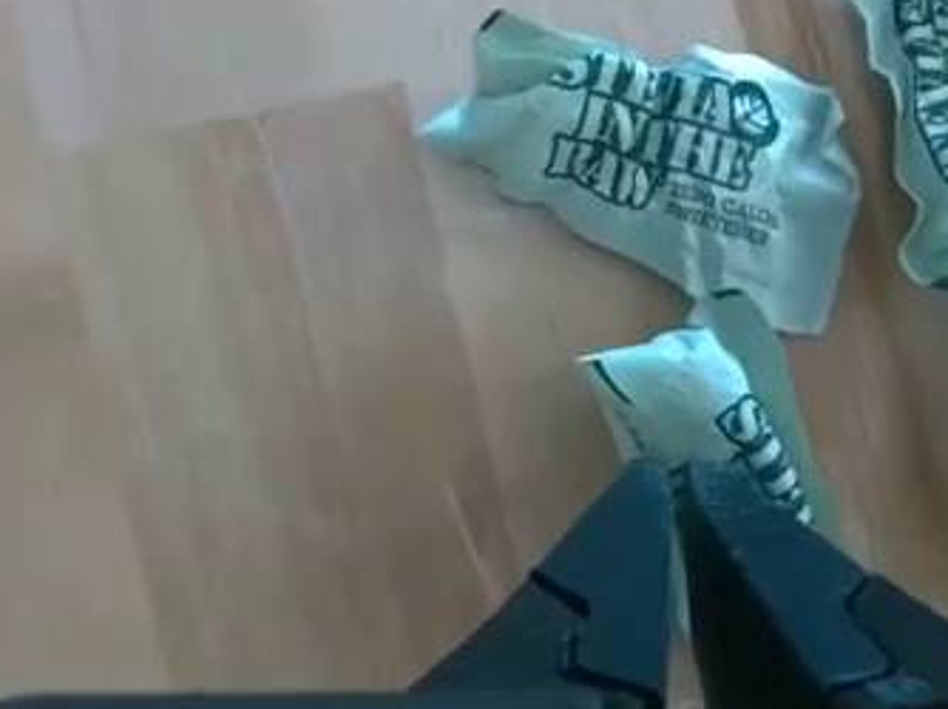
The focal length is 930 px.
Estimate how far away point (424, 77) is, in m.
0.115
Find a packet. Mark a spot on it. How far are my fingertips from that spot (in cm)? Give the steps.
Where the fingertips would meet: pixel (696, 511), depth ≈ 10.9 cm
Packet: pixel (679, 157), depth ≈ 10.9 cm
Ahead = object depth − fingertip depth = 10.9 − 10.9 = 0.0 cm
Right of the fingertips ≈ -0.2 cm
Down from the fingertips ≈ -4.2 cm
Distance = √(ahead² + right² + down²) = √(0.0² + (-0.2)² + (-4.2)²) = 4.2 cm
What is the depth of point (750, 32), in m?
0.118
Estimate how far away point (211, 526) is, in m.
0.112
